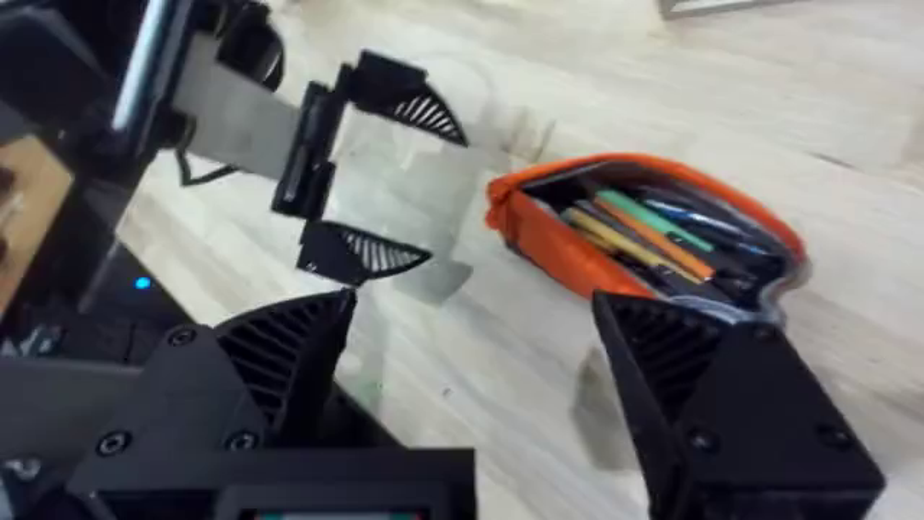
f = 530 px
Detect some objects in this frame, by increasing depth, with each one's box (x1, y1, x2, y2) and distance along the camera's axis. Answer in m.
- orange pencil case: [487, 153, 807, 321], 0.359 m
- orange pencil: [593, 196, 715, 280], 0.385 m
- green pen: [596, 189, 713, 251], 0.387 m
- blue pen: [642, 198, 772, 256], 0.388 m
- yellow pencil: [563, 208, 702, 285], 0.405 m

